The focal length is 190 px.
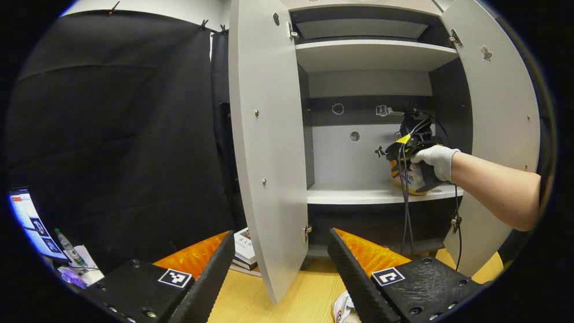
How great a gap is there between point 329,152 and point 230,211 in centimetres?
79.6

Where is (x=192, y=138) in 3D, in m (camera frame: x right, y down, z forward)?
(-0.499, -0.133, 0.887)

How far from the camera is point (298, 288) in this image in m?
0.44

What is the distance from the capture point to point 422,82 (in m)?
0.51

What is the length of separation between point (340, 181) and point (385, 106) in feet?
1.22

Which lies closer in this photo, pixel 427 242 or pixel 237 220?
pixel 427 242

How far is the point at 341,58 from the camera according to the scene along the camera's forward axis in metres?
0.46

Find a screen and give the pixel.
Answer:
(32, 224)

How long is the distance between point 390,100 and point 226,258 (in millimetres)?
708

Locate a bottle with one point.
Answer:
(68, 245)

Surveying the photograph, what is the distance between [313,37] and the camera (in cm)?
56.0

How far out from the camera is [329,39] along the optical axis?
558 mm

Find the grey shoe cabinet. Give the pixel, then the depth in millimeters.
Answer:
(374,53), 387 millimeters

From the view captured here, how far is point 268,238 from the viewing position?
24.2cm

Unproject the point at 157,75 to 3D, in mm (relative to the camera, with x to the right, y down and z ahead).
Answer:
(-640, -476, 653)

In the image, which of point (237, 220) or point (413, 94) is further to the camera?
point (237, 220)

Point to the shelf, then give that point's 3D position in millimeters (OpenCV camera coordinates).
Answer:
[351, 195], at (164, 99, 444)

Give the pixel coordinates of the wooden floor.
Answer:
(281, 314)

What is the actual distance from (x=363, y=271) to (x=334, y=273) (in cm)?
54.9

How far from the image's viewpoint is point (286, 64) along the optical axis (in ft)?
1.06

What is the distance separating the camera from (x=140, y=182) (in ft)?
2.17

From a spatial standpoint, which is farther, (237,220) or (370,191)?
(237,220)
